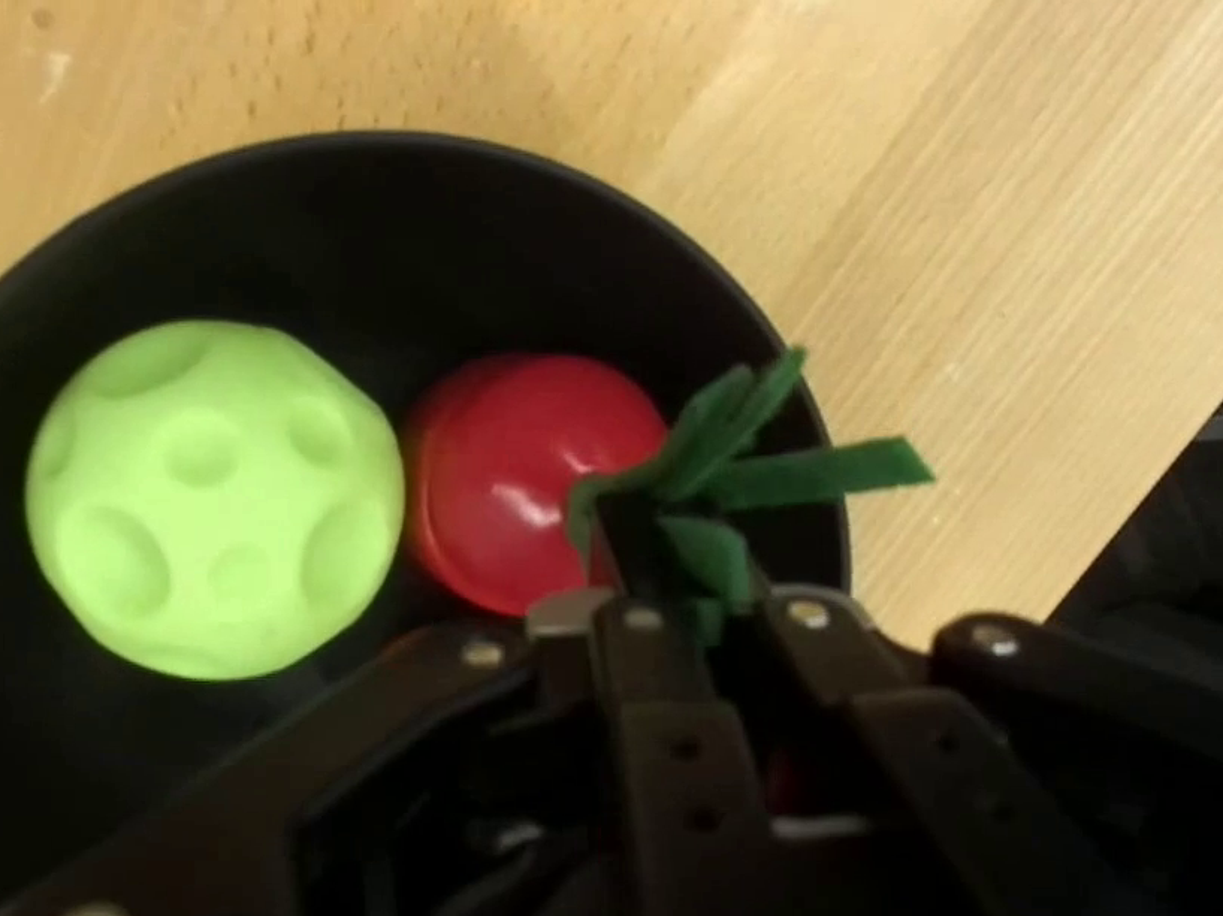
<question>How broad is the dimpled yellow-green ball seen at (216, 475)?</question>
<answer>Somewhere near 6.1 centimetres.</answer>
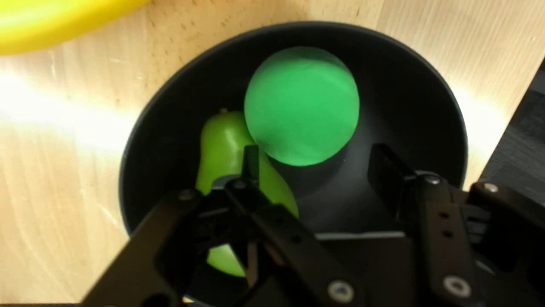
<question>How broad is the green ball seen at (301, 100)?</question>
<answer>Somewhere near 5.6 centimetres.</answer>
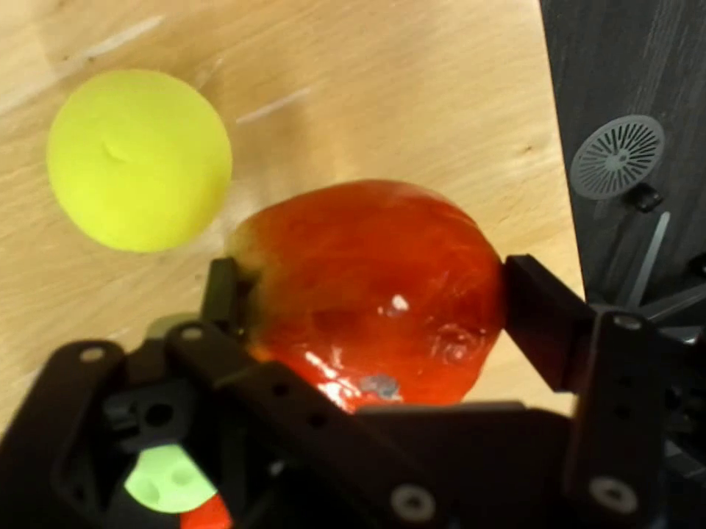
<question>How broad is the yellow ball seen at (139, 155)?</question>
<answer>Somewhere near 5.7 centimetres.</answer>
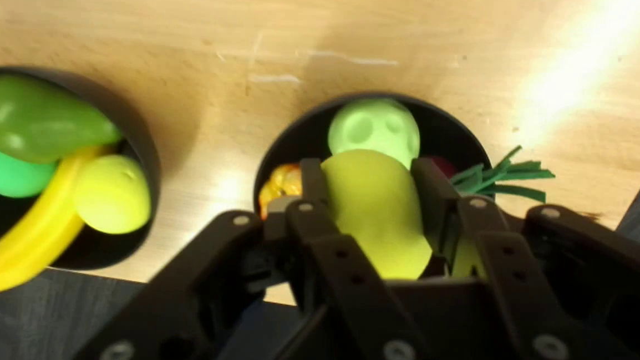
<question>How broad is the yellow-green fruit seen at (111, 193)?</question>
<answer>Somewhere near 5.3 centimetres.</answer>
